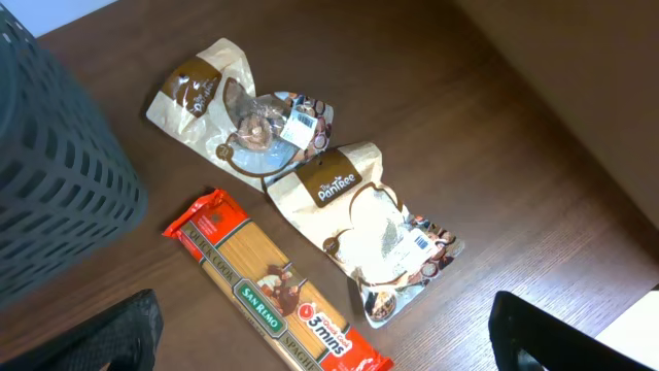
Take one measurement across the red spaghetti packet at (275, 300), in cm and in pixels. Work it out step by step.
Physical span ≈ 7.9 cm
Edges: (252, 324), (301, 276)
Apparent span = √((301 - 252)² + (324 - 276)²) = 69 px
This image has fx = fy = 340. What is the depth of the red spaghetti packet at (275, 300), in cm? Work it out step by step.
Distance = focal length × physical span / apparent span = 340 × 7.9 / 69 = 38.9 cm
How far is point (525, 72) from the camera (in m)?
0.53
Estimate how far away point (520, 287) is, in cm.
44.4
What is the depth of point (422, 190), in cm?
47.4
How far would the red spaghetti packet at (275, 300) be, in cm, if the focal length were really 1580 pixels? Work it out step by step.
Distance = focal length × physical span / apparent span = 1580 × 7.9 / 69 = 180.9 cm
